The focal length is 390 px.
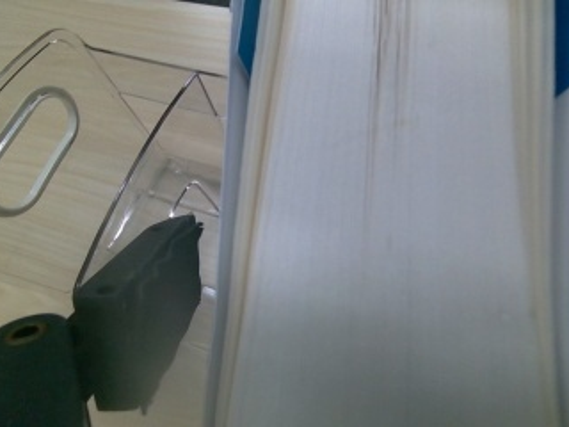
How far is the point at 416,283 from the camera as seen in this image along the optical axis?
0.058m

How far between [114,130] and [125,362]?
350 millimetres

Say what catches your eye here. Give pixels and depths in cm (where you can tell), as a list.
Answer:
- clear rack (68,150)
- book (397,221): 6.0 cm

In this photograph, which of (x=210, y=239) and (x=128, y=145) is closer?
(x=210, y=239)

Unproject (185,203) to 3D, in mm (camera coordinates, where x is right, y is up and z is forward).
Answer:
(-83, 8, 332)

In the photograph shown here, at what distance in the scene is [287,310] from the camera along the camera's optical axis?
6.1 centimetres

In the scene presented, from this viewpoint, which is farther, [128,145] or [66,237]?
[128,145]

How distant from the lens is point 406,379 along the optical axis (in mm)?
57

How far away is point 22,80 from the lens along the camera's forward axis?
0.703 ft

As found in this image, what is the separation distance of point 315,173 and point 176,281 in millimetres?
43

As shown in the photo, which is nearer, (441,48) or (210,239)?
(441,48)

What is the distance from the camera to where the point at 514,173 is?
0.192 feet

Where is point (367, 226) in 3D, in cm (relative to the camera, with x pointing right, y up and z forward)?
(1.3, -0.2, 6.0)

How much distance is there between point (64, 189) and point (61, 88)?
14.4 cm

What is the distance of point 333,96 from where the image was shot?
0.064 meters

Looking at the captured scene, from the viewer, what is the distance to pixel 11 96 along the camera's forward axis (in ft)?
0.694

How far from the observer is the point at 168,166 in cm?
35.0
